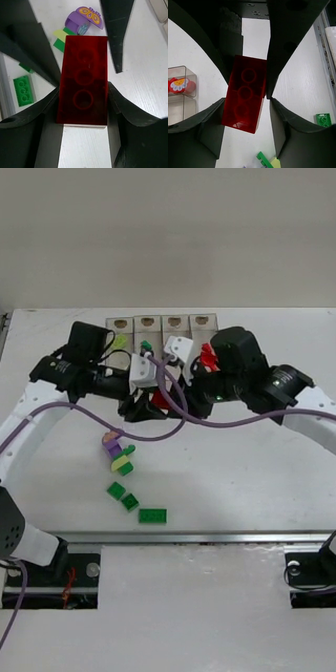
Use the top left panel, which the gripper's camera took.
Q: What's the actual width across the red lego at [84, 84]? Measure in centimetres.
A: 3.2 cm.
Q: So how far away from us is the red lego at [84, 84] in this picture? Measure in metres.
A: 0.117 m.
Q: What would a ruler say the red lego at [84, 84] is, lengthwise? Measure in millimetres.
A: 65 mm.
